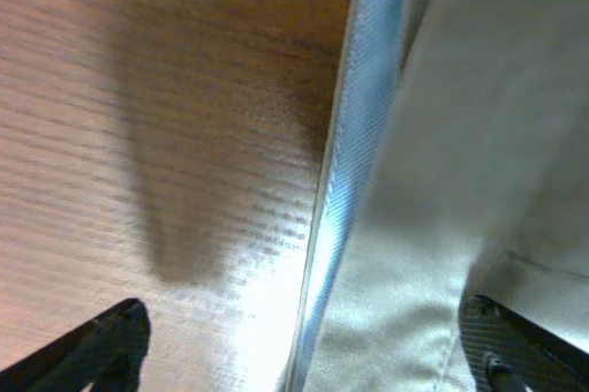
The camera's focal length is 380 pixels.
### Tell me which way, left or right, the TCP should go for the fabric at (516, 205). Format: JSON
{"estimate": "right"}

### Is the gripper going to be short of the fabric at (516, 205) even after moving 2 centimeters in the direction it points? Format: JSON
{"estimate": false}

